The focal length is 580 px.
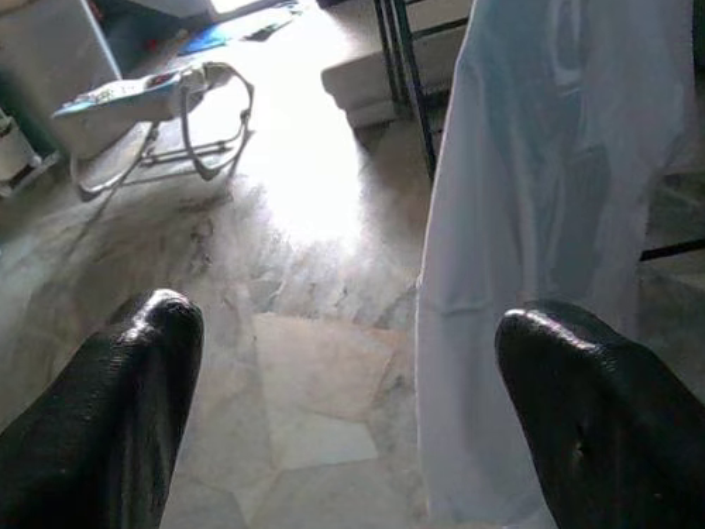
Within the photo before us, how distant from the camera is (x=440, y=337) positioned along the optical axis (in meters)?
0.365

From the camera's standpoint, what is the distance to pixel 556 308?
0.306ft

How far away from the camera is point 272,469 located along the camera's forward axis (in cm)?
90.4

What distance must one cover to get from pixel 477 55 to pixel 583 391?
24.3cm

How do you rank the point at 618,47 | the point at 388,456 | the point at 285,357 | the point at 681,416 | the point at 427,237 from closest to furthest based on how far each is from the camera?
the point at 681,416, the point at 427,237, the point at 618,47, the point at 388,456, the point at 285,357

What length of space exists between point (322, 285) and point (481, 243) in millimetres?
885

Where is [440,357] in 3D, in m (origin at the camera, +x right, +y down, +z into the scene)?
(0.057, 0.061, 0.373)

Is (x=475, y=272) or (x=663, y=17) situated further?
(x=663, y=17)

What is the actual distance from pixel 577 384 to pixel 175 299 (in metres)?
0.062

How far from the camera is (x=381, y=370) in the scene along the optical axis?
100.4 centimetres

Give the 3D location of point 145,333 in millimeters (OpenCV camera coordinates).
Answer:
(-29, 10, 77)

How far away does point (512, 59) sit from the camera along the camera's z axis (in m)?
0.307

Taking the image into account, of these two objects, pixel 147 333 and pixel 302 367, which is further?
pixel 302 367

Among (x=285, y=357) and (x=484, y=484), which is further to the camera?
(x=285, y=357)

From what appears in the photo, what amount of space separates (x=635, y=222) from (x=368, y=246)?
31.02 inches

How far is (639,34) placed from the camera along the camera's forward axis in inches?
17.61

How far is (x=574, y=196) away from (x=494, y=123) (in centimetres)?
12.4

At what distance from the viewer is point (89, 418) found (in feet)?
0.194

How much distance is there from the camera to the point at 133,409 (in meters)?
0.064

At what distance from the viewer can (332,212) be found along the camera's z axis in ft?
4.607

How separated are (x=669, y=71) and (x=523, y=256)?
25.7cm

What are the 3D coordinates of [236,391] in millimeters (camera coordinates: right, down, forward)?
(-215, 236, 1044)

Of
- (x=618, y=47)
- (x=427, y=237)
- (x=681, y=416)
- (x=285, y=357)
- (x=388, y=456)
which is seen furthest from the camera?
(x=285, y=357)
